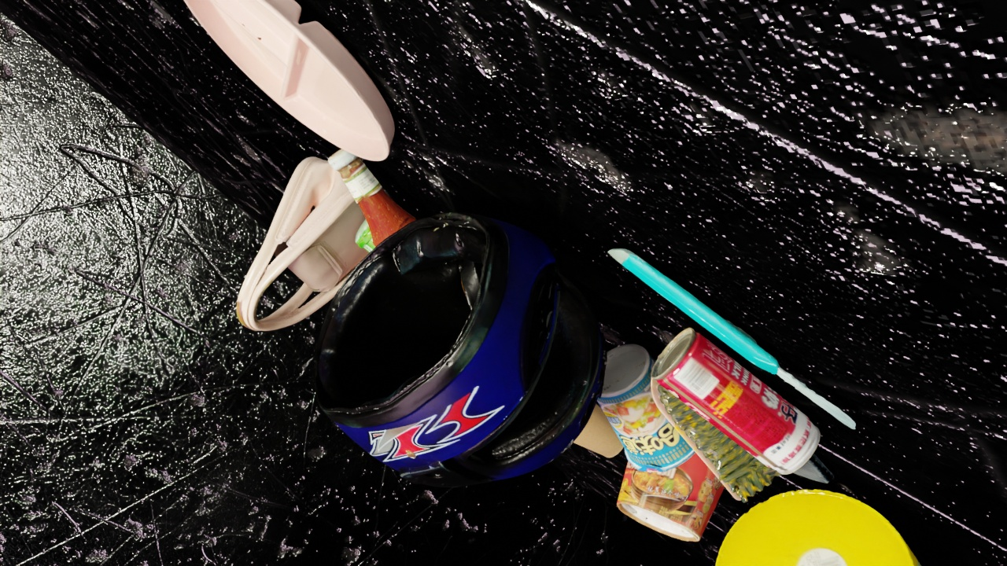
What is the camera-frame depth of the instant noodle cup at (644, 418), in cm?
75.1
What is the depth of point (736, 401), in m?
0.565
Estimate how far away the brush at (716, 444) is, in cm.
65.8
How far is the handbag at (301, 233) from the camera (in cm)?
94.6
